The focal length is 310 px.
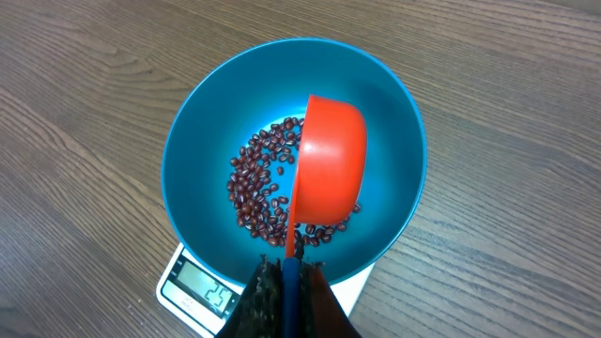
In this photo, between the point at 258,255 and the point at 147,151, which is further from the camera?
the point at 147,151

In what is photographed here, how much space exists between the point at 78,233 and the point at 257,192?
21.5cm

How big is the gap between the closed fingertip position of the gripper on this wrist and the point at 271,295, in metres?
0.03

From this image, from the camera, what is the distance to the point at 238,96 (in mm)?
242

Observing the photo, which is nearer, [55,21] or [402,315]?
[402,315]

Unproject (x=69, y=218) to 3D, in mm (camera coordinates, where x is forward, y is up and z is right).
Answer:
(324, -54, -245)

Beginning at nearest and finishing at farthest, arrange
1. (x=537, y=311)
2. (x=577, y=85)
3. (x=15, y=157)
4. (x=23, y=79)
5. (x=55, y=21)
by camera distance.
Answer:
1. (x=537, y=311)
2. (x=577, y=85)
3. (x=15, y=157)
4. (x=23, y=79)
5. (x=55, y=21)

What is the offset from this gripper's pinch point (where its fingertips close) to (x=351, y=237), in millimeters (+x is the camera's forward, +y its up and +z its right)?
(129, -16, 39)

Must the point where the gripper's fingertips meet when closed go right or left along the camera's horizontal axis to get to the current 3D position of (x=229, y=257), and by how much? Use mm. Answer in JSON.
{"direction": "left", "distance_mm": 45}

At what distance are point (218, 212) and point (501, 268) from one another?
0.23 metres

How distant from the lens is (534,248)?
0.24 meters

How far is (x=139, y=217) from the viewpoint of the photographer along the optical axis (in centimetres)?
30.9

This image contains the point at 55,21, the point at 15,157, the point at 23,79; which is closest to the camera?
the point at 15,157

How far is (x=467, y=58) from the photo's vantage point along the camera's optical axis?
0.30 meters

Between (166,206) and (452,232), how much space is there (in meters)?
0.22

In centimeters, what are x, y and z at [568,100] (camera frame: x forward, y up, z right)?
(27.1, 6.0, 24.3)

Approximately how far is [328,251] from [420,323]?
9.5 cm

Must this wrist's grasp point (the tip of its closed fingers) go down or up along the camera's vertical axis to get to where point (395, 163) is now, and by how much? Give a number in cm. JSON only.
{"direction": "up", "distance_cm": 3.8}

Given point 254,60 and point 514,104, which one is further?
point 514,104

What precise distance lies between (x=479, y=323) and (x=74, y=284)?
0.36m

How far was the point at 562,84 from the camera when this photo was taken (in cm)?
27.7

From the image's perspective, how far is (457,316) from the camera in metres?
0.23

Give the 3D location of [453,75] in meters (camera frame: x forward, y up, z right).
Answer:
(0.299, 0.091, 0.153)

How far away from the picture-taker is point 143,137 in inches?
13.43

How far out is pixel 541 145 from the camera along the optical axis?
0.26 metres

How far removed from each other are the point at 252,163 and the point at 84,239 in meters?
0.21

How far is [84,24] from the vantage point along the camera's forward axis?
0.42 meters
